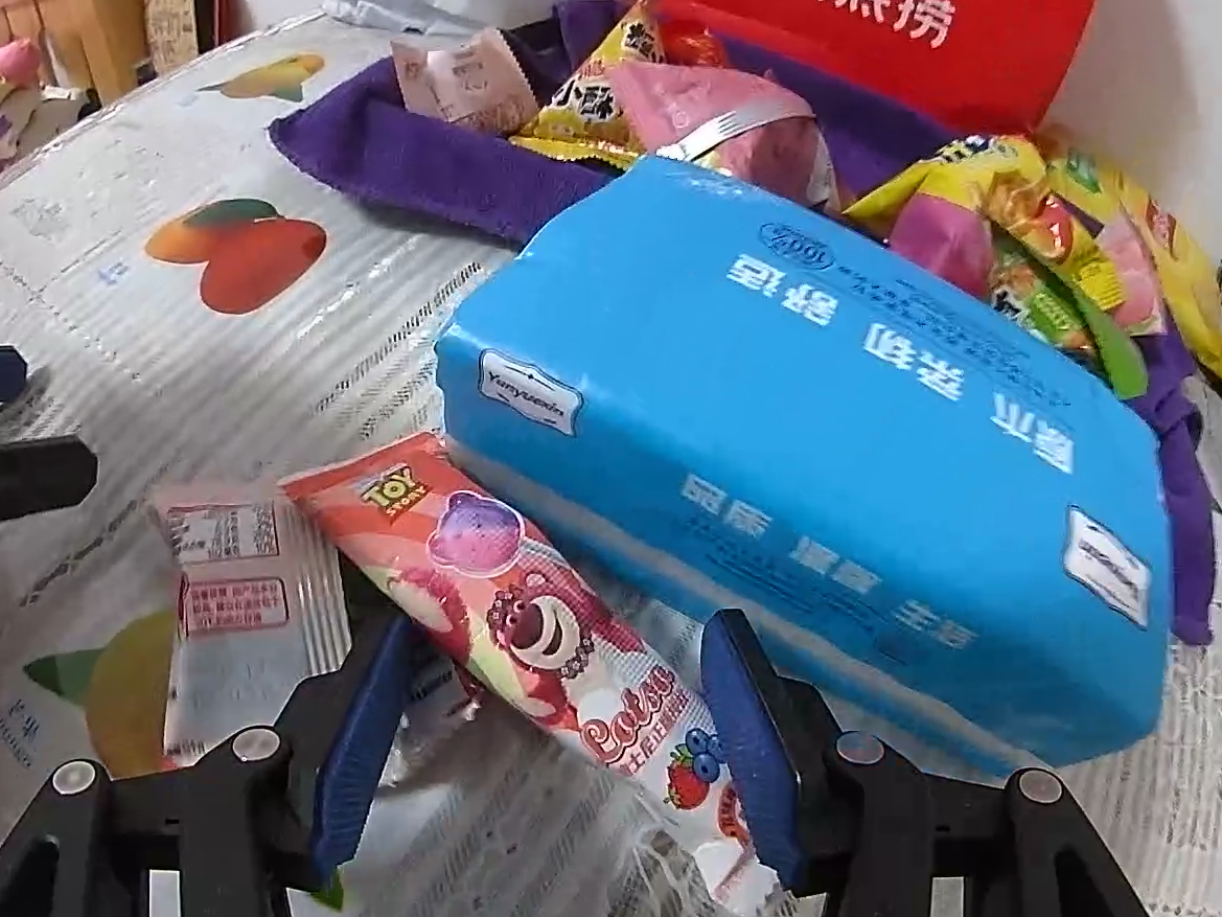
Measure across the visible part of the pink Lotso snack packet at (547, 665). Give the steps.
Actual size ≈ 2.4 cm
Edges: (511, 704), (605, 606)
Size in pixels = √((605 − 511)² + (704 − 606)²) = 136 px
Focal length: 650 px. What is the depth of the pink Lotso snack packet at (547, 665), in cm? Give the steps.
Distance from the camera = focal length × actual size ÷ size in pixels = 650 × 2.4 ÷ 136 = 11.5 cm
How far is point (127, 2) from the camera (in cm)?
54.0
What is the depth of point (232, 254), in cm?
20.1
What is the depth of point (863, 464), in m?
0.09
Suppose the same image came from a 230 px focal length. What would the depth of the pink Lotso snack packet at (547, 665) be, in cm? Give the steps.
Distance from the camera = focal length × actual size ÷ size in pixels = 230 × 2.4 ÷ 136 = 4.1 cm
